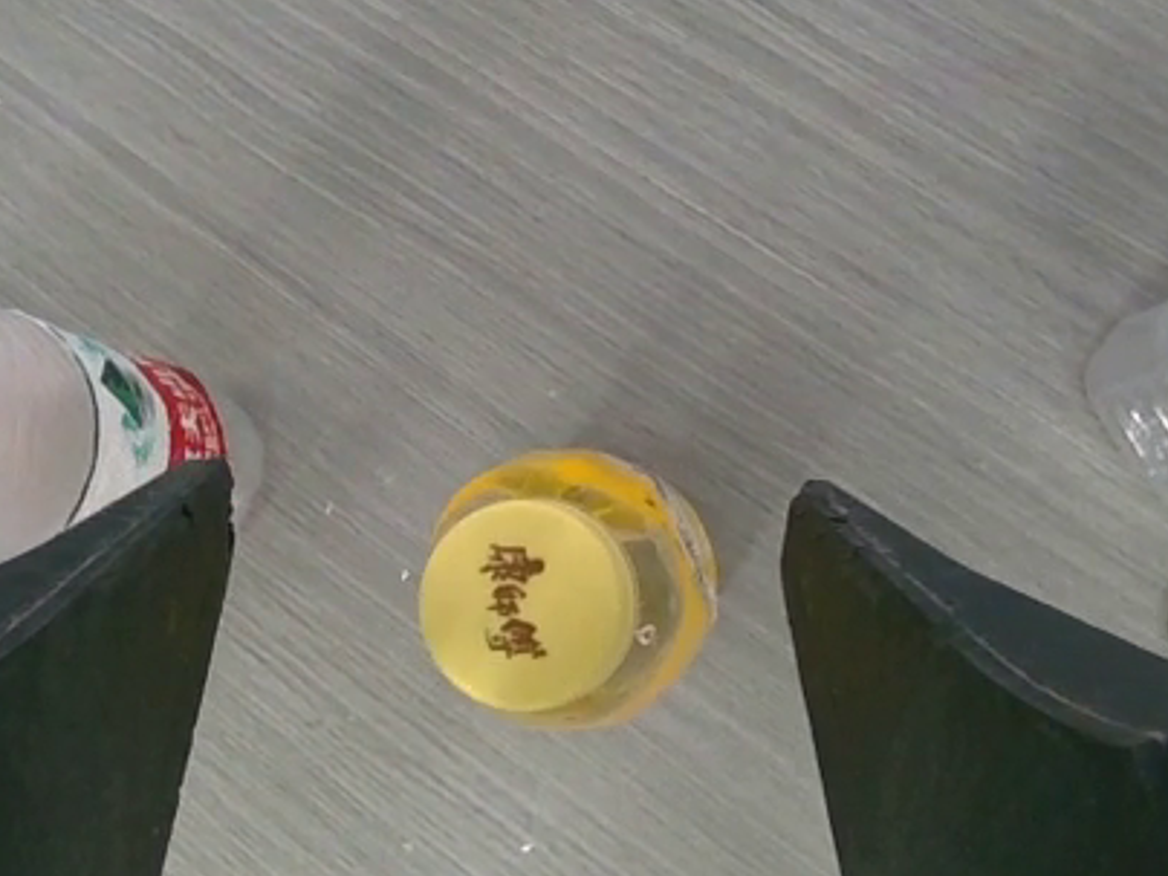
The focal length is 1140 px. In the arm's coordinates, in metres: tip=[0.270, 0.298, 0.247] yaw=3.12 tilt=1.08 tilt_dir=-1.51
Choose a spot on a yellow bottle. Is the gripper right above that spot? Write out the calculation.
Yellow bottle: pixel (570, 570)
Spot straight below the gripper: (512, 503)
Offset right in the picture ≈ 0.008 m
Offset up in the picture ≈ -0.009 m
Picture right, in the arm's axes = (cos(yaw), sin(yaw)) = (cos(3.12), sin(3.12)) = (-1.000, 0.022)
Picture up, in the arm's axes = (-sin(yaw), cos(yaw)) = (-0.022, -1.000)
Move = offset right × picture right + offset up × picture up = 0.008 × (-1.000, 0.022) + (-0.009) × (-0.022, -1.000) = (-0.008, 0.009) m
New position = tip + move = (0.270, 0.298) + (-0.008, 0.009) = (0.262, 0.307) m
Length of the move = √((-0.008)² + 0.009²) = 0.012 m
Lined up (within 0.02 m)? 0.012 < 0.02, so yes
